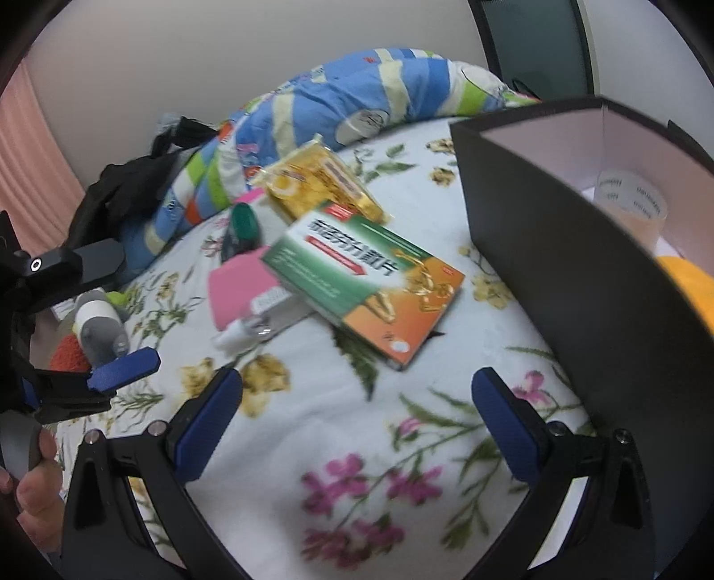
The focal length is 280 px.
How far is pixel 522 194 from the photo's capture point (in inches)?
4.68

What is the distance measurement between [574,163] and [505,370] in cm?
22.6

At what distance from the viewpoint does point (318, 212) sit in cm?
24.0

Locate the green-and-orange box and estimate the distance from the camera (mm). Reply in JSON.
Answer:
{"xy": [366, 280], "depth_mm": 201}

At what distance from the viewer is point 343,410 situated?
17.8 centimetres

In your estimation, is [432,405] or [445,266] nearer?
[432,405]

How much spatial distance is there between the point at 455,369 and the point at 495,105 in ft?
1.86

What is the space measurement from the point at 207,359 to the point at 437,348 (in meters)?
0.24

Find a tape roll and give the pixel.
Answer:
(633, 200)

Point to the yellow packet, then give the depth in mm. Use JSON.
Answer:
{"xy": [321, 183], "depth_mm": 291}

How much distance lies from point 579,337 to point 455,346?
0.09 m

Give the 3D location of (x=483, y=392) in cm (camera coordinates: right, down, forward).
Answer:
(5.1, 4.2, 9.8)

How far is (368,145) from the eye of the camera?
50.0 cm

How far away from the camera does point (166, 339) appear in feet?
1.09

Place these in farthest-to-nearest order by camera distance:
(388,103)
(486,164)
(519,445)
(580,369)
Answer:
(388,103)
(486,164)
(580,369)
(519,445)

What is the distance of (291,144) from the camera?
505 mm

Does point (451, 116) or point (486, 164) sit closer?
point (486, 164)

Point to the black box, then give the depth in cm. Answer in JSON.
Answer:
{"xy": [567, 249], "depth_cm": 9.9}

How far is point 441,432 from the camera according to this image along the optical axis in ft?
0.48

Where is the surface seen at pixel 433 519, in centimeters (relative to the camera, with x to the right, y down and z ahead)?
(4.3, 13.0, 11.0)

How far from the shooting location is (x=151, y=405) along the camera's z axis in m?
0.25
